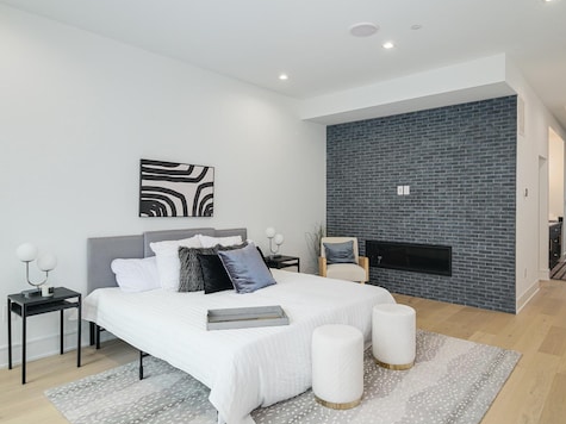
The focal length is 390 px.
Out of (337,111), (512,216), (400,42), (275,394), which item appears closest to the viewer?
(275,394)

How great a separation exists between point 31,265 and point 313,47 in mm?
3243

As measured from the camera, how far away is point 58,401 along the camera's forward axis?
8.61 ft

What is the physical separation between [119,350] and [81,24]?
2.93 metres

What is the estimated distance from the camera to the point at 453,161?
5009 millimetres

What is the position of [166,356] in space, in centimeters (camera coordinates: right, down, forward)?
(-77, 96, 261)

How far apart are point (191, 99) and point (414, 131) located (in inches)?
120

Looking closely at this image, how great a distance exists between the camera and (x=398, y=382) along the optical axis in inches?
109

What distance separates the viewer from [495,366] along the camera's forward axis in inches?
120

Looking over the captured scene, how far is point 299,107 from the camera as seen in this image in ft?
19.2

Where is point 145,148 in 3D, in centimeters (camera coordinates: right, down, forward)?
(-140, -66, 400)

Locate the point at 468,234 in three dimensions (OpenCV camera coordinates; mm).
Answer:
(2409, 284, 4913)

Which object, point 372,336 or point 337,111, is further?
point 337,111

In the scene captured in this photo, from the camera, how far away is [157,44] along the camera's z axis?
3838mm

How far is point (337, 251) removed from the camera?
5421 mm

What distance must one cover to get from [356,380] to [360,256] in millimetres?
3569

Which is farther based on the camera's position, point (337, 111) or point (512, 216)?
point (337, 111)

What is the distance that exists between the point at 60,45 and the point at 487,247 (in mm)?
5072

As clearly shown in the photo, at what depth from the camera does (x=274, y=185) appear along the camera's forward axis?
5.44 m

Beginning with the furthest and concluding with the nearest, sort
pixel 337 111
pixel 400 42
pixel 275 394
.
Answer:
pixel 337 111 > pixel 400 42 > pixel 275 394

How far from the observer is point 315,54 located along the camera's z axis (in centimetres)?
403

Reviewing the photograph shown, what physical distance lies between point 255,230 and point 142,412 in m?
2.93

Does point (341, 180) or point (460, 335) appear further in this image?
point (341, 180)
